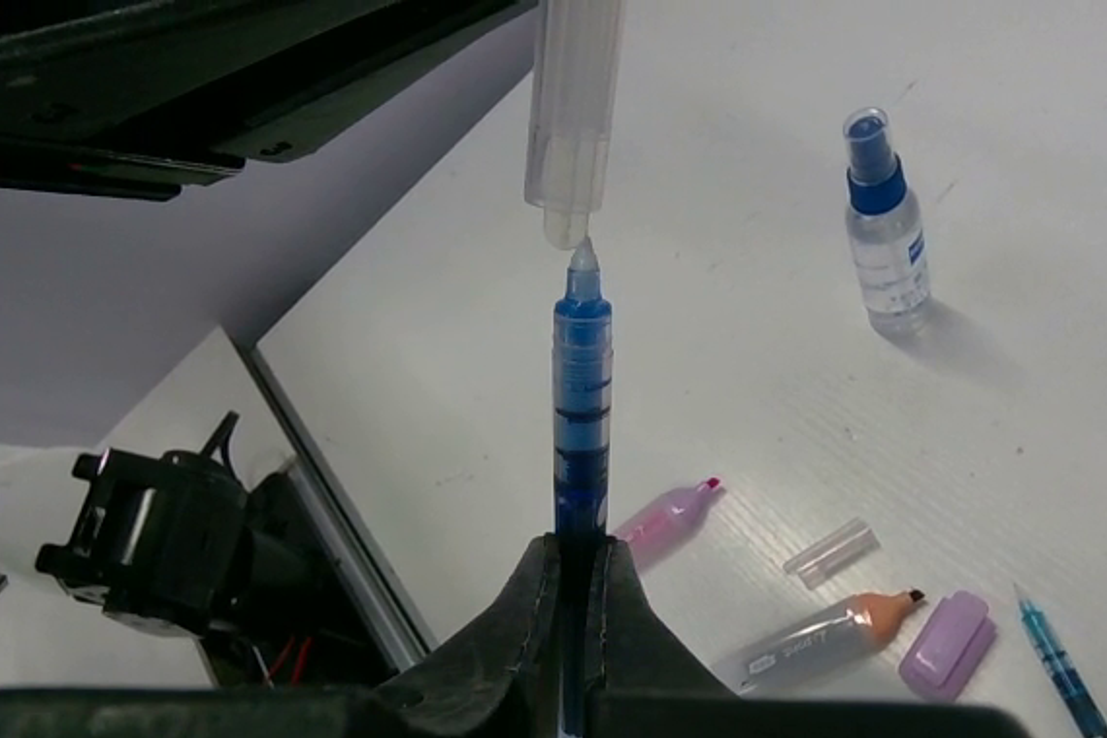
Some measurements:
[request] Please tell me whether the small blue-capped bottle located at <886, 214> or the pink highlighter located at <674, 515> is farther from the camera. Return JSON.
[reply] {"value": "pink highlighter"}
